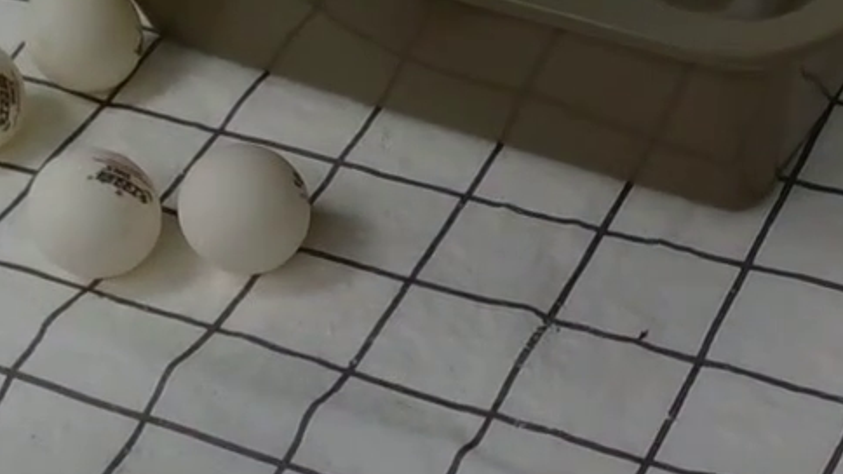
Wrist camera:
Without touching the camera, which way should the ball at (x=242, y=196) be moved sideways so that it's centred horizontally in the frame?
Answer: right
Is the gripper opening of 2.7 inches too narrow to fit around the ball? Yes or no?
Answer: no
